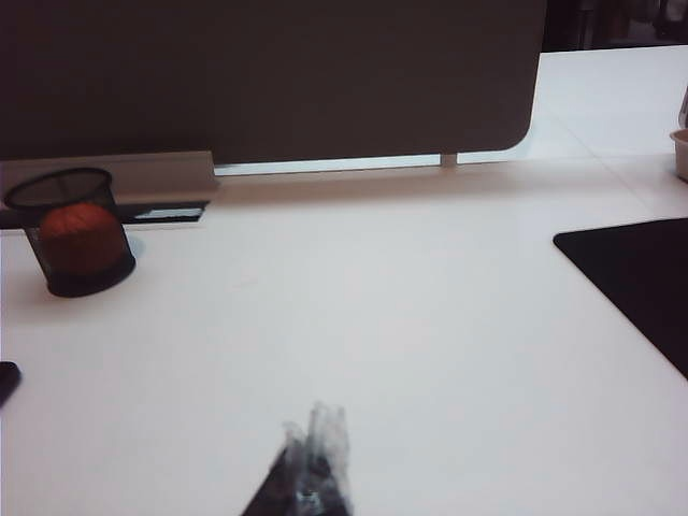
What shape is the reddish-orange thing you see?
Roughly round.

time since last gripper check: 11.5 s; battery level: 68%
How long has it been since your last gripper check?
It has been 11.5 s since my last gripper check.

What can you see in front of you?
I see a white tabletop with a dark mesh cup holding a reddish-orange object on the left, a flat black item on the right, and a large dark panel across the back.

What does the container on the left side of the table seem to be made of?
Dark mesh, probably metal.

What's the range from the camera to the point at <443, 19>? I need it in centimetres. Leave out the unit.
57.0

